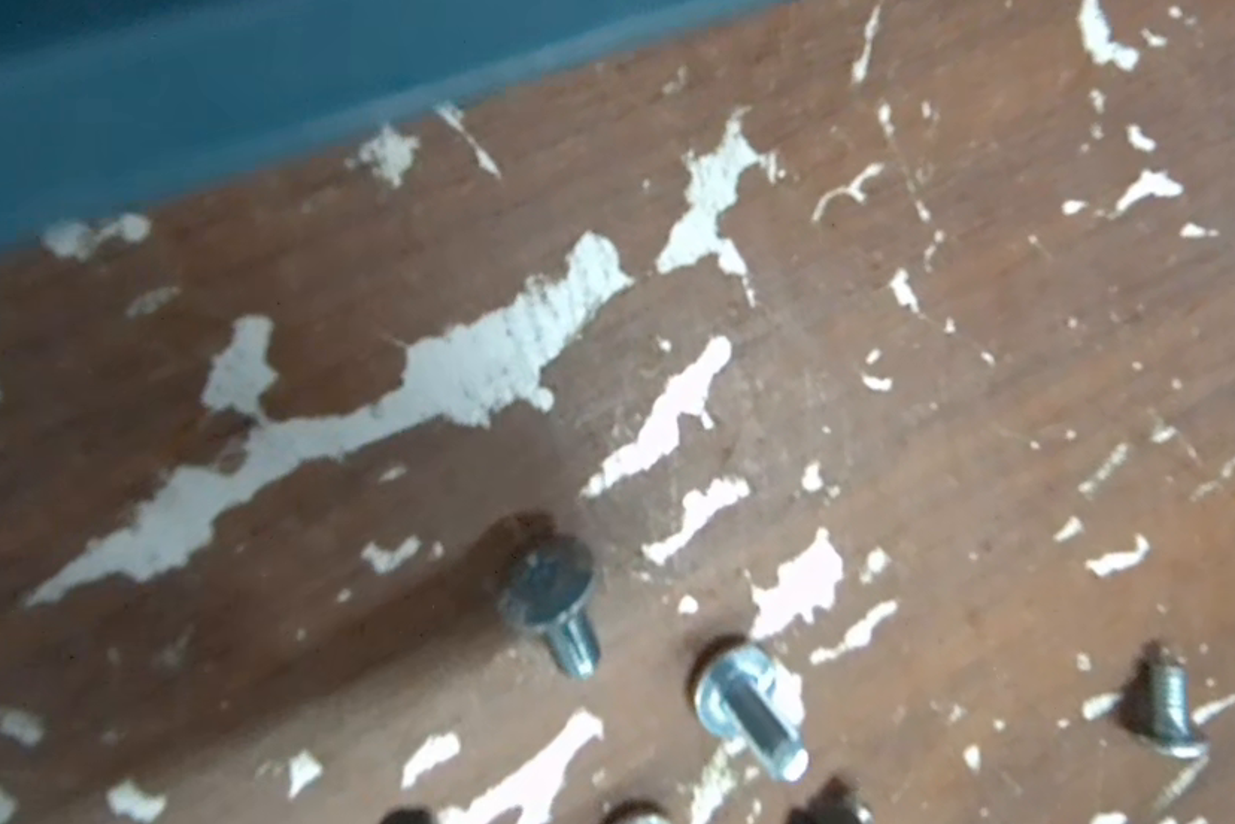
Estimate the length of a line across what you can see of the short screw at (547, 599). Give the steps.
True size ~ 1.3 cm
Edge pixels: (544, 538), (550, 656)
Size in the image = sqrt((550 - 544)**2 + (656 - 538)**2) = 118 px
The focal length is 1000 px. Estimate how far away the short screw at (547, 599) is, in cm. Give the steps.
Depth = focal length * true size / size in the image = 1000 * 1.3 / 118 = 11.0 cm
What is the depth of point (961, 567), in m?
0.14
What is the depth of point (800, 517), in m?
0.13
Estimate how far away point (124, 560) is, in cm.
10.2
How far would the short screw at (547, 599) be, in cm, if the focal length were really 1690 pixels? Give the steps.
Depth = focal length * true size / size in the image = 1690 * 1.3 / 118 = 18.6 cm
